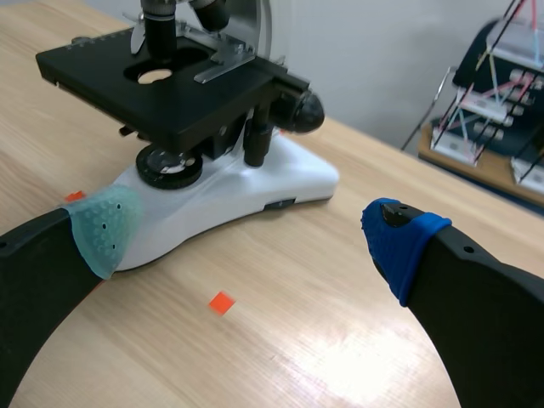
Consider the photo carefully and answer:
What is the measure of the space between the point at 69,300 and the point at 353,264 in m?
0.333

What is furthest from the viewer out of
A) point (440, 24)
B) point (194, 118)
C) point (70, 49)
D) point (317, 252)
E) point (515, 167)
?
point (440, 24)

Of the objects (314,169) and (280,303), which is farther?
(314,169)

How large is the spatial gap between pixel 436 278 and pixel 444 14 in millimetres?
1448

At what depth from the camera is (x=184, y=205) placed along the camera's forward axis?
320 millimetres

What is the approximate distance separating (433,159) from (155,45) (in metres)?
1.068

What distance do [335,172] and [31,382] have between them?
1.210ft

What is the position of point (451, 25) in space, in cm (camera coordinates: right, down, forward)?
(65.3, -66.2, 123.0)

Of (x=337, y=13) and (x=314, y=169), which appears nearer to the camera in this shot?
(x=314, y=169)

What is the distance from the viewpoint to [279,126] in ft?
1.118

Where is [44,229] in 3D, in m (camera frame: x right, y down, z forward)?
(-0.059, 0.007, 0.084)

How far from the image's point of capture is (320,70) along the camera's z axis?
1.459 meters

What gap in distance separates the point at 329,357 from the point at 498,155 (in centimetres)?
118.3

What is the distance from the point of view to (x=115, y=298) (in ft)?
1.026

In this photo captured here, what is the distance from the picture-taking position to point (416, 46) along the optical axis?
4.275 ft

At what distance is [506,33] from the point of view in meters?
1.060

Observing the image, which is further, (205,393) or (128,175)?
(128,175)

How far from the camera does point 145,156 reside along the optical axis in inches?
12.81

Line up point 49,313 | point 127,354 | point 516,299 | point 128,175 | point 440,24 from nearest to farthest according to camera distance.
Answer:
point 516,299 → point 49,313 → point 127,354 → point 128,175 → point 440,24

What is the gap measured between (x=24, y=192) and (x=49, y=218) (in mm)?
368

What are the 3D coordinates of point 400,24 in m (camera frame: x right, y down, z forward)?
(0.473, -0.684, 1.263)

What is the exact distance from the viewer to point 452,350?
85mm

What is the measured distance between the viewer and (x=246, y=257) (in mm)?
370
